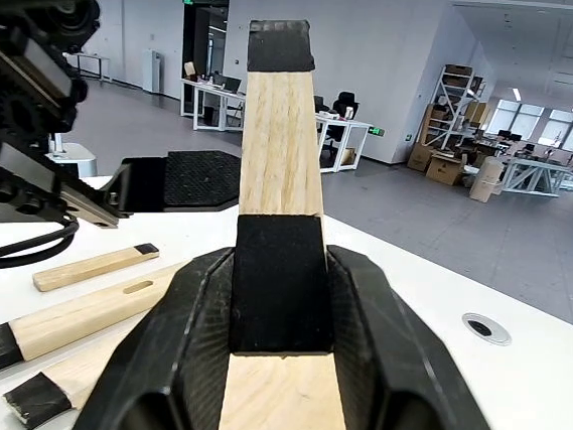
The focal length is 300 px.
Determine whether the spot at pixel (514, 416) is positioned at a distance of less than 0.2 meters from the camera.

No

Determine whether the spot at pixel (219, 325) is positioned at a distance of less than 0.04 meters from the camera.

No

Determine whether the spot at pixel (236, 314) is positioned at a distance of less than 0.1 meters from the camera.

Yes

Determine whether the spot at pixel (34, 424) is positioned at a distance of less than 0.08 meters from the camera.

No

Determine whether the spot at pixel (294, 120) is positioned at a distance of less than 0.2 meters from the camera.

Yes

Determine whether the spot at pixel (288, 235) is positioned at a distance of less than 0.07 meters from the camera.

No

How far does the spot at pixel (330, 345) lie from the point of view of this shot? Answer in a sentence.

The camera depth at the spot at pixel (330, 345) is 0.080 meters.

